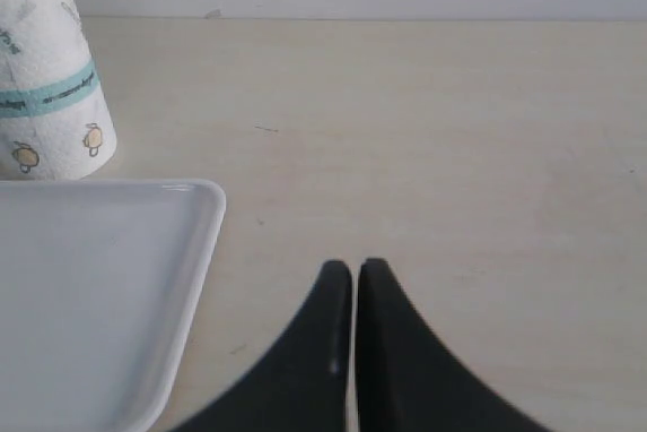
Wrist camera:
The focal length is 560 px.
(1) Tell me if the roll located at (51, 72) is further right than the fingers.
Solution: No.
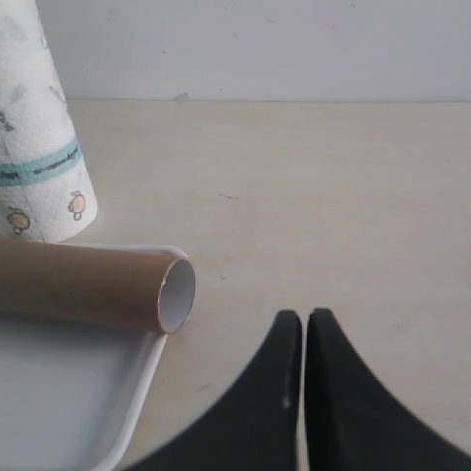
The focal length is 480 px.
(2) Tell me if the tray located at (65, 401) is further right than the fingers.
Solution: No.
